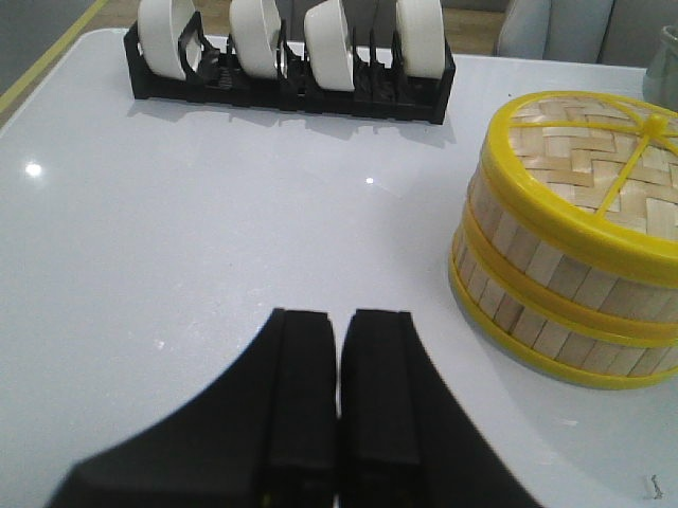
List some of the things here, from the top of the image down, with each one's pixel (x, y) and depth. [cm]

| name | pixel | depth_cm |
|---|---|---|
| white cup | [418, 22] | 62.5 |
| white cup | [325, 23] | 62.4 |
| white cup | [161, 23] | 61.8 |
| white cup | [254, 24] | 63.0 |
| black dish rack | [380, 91] | 69.4 |
| bamboo steamer basket | [565, 248] | 34.4 |

